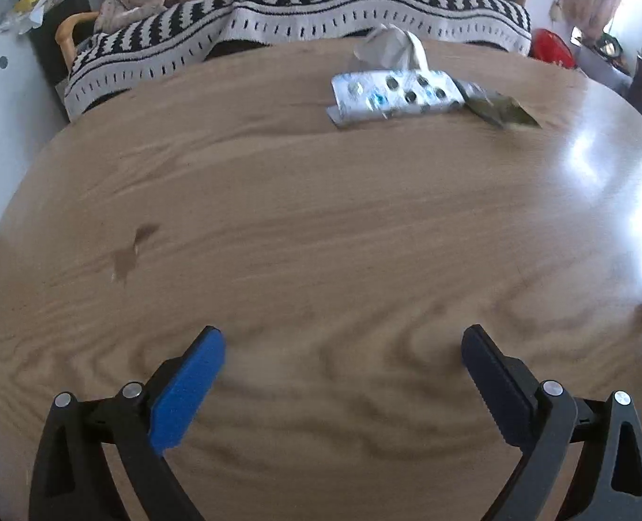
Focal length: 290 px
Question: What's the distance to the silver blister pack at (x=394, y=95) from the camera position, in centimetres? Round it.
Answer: 18 centimetres.

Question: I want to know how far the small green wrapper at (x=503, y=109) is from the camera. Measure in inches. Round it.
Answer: 7 inches.

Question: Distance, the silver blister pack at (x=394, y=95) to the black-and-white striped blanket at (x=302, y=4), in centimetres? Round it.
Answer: 67 centimetres.

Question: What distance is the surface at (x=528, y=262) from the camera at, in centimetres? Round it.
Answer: 13 centimetres.

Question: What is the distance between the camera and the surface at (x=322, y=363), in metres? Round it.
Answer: 0.11 metres.

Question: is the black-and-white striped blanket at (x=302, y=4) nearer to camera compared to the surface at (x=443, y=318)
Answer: No.

